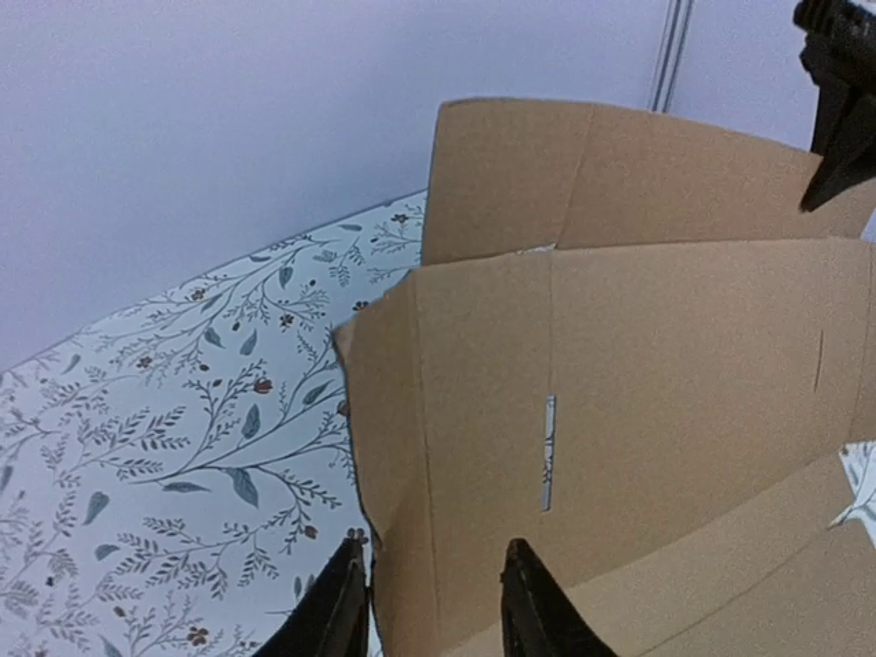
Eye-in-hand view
Measure the sideways offset of the cardboard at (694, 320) from the jaws. Use meters. Answer: 0.13 m to the right to line up with the cardboard.
how much further does the gripper need to advance to be level with the cardboard
Use meters. Answer: About 0.12 m along the axis.
